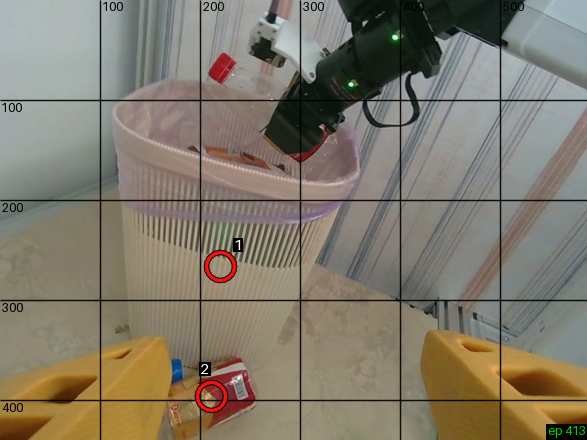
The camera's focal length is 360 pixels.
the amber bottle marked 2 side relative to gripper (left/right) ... left
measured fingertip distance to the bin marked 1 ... 271 mm
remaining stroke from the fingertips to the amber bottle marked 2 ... 183 mm
